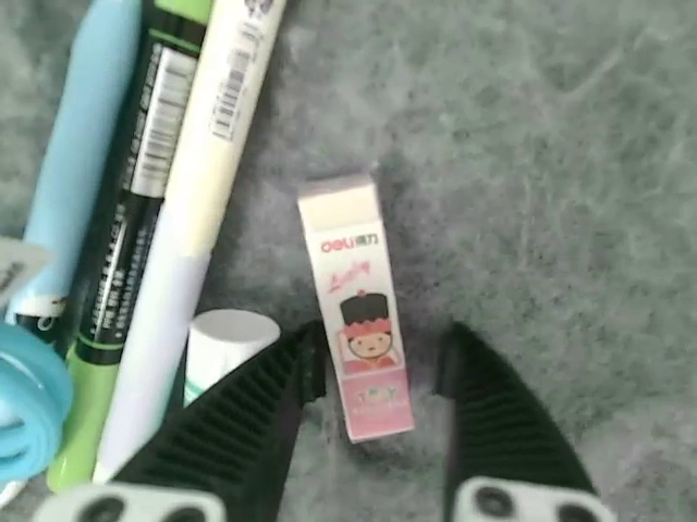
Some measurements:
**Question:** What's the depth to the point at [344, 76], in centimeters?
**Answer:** 10.2

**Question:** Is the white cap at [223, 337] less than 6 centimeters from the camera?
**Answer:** no

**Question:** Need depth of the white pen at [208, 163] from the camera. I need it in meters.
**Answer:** 0.097

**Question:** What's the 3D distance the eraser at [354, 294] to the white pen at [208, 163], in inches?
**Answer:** 1.6

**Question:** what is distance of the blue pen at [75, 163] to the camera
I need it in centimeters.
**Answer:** 9.9

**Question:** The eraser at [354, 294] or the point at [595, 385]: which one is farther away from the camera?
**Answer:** point at [595, 385]

